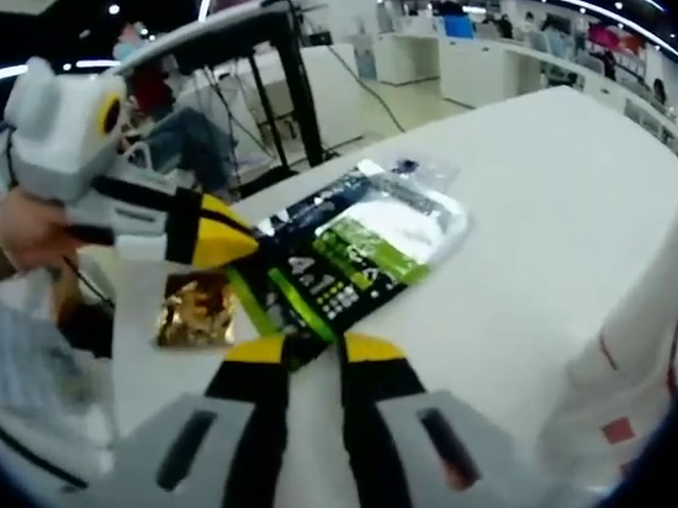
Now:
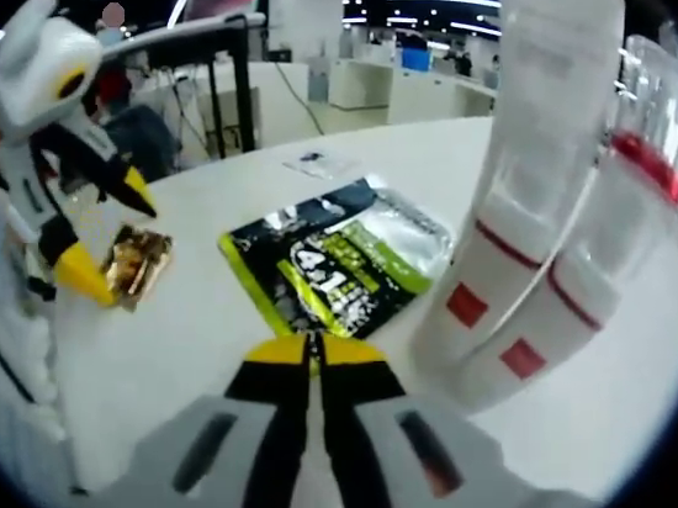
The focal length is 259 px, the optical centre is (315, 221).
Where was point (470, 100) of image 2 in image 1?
[521, 64]
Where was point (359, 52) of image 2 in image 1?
[399, 25]
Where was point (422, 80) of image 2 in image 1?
[469, 48]
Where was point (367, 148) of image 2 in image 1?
[463, 144]
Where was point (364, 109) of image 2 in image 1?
[415, 82]
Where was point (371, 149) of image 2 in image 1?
[467, 146]
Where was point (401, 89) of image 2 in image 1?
[448, 59]
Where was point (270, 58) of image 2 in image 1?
[312, 42]
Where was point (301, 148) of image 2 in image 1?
[387, 150]
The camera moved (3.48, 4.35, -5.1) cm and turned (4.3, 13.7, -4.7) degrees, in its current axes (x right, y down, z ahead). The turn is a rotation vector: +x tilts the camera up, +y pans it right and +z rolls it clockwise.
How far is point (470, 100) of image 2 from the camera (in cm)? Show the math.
Match in image 1: (521, 64)
Lens distortion: too large to triangulate
Depth by eye ≈ 207.2 cm
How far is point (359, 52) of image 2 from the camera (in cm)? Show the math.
Match in image 1: (399, 25)
Lens distortion: too large to triangulate
Depth by eye ≈ 275.5 cm
